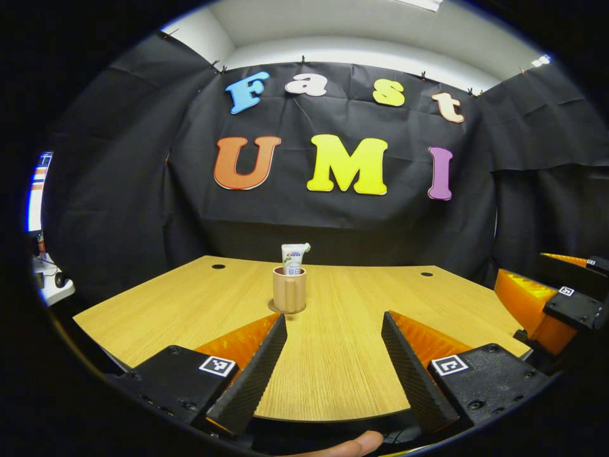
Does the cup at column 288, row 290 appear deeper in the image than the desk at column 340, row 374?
Yep
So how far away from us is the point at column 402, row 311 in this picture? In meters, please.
0.40 meters
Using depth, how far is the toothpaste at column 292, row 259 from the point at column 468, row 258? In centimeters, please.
89 centimeters
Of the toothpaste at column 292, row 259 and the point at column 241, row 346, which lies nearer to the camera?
The point at column 241, row 346
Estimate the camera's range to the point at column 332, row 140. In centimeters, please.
80 centimeters
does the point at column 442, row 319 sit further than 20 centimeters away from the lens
Yep
